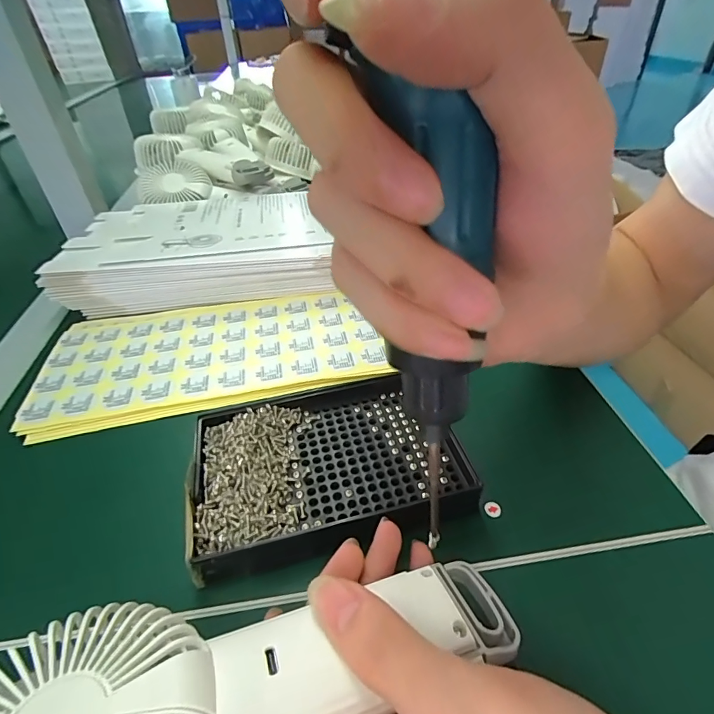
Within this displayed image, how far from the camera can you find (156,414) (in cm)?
28.3

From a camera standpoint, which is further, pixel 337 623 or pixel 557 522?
pixel 557 522

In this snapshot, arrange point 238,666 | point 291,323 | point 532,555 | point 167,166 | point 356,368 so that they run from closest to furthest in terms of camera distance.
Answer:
point 238,666, point 532,555, point 356,368, point 291,323, point 167,166

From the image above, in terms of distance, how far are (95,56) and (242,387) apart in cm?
200.4

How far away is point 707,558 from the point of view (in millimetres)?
200

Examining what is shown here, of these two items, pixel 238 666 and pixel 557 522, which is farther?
pixel 557 522

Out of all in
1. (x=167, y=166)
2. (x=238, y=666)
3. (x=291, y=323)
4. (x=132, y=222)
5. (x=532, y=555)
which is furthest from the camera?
(x=167, y=166)

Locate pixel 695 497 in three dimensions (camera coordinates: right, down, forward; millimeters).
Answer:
(255, 106, 323)

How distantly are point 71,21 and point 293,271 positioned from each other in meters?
1.955

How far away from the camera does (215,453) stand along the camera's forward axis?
234mm

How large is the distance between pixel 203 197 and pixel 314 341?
0.855 feet

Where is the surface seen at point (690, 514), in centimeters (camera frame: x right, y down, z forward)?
(16.7, 7.9, 21.5)

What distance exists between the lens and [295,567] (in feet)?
0.671

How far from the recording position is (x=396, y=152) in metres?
0.096

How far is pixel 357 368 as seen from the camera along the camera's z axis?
306 millimetres

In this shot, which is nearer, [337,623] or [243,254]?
[337,623]

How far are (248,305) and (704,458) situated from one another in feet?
1.350

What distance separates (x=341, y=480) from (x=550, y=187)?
0.169 metres

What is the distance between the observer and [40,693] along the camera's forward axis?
0.122 metres

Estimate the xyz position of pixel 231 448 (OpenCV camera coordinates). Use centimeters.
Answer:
(-6.9, 5.0, 23.5)

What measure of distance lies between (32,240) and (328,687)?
1.161 m

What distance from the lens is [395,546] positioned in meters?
0.187

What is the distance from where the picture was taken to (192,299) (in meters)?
0.381
